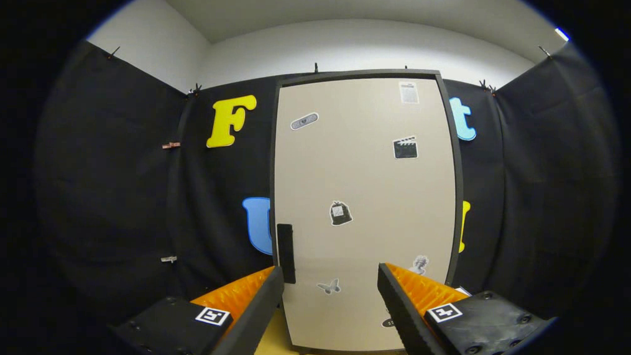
Is point <171, 232> in excess of 10 in from the lens? Answer yes or no.
yes

Would you say point <189, 264> or point <284, 43> is farther from the camera?
point <284, 43>

Any idea how far point <171, 232> is from point <456, 95>?
62 in

Work out how far point <254, 202> is from the camera's viewpoint.
32 in

